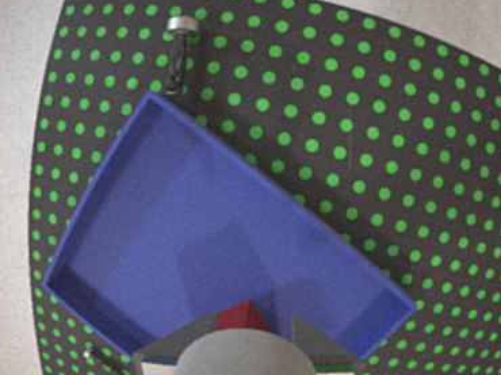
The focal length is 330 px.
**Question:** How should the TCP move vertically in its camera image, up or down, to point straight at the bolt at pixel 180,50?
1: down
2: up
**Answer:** 2

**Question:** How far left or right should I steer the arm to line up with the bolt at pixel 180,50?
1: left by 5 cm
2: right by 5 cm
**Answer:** 1

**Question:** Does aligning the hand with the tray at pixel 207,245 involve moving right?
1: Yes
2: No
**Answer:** 2

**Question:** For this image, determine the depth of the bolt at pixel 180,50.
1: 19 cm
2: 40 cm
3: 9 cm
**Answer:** 1

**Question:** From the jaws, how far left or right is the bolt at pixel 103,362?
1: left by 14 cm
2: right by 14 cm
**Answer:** 1

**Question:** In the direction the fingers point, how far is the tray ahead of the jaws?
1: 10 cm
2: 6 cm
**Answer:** 2

